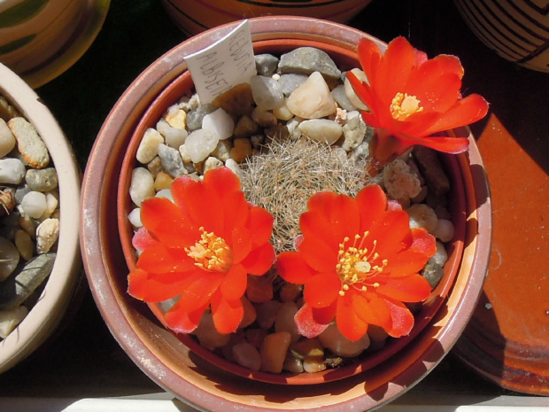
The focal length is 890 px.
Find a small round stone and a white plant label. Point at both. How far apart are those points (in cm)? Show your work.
Small round stone: at (141, 185), depth ~ 27.0 cm
White plant label: at (223, 64), depth ~ 25.6 cm
Offset across the image ~ 4.3 cm
Depth offset = 27.0 - 25.6 = 1.4 cm
Total distance = sqrt(offset across the image**2 + depth offset**2) = sqrt(4.3**2 + 1.4**2) = 4.5 cm
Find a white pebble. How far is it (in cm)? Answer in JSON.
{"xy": [343, 342], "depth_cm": 26.0}
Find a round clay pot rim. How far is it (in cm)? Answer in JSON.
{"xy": [127, 314], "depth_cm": 26.0}
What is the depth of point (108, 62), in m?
0.34
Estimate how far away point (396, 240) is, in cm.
22.7
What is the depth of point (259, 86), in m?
0.27
